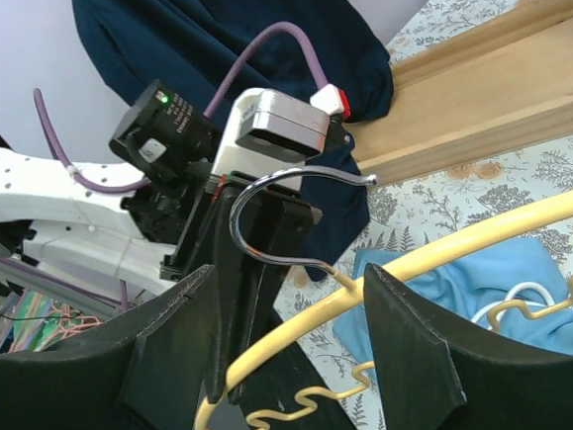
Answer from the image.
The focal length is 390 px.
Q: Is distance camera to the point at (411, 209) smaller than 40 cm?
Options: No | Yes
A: No
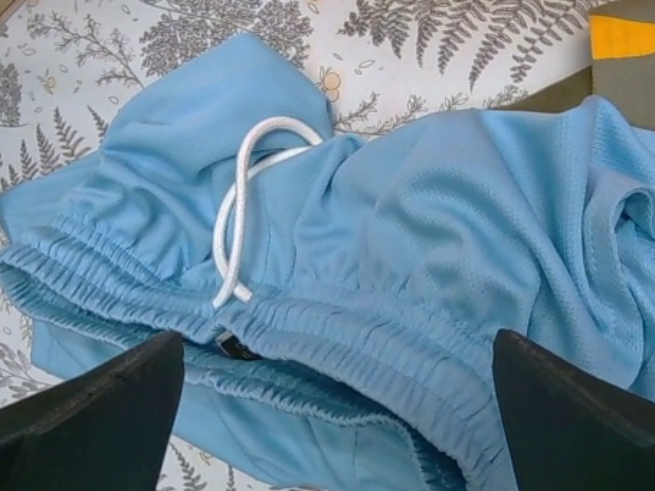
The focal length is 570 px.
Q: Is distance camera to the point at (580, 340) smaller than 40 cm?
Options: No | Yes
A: Yes
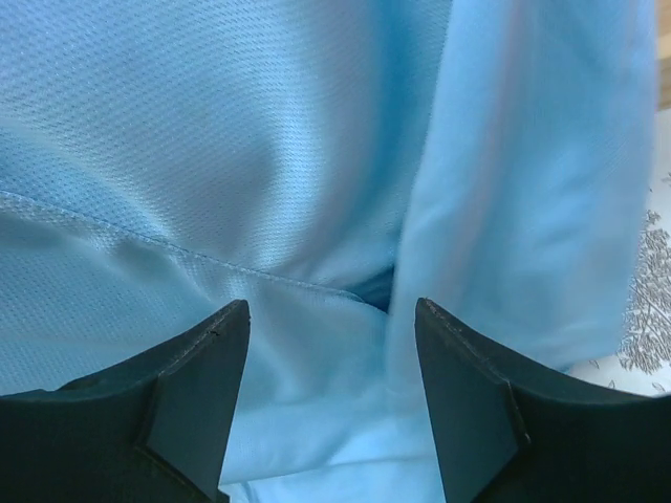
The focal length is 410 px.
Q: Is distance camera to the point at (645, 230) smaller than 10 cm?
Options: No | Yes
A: No
